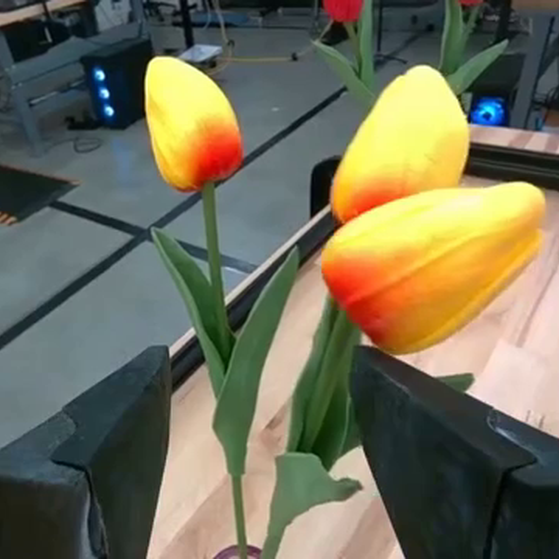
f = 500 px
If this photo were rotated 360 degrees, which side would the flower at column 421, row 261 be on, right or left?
Right.

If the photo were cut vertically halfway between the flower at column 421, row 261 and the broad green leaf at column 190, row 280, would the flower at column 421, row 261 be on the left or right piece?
Right.

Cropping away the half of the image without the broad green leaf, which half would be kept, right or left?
Left.

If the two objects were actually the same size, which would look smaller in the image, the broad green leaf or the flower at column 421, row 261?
The broad green leaf.

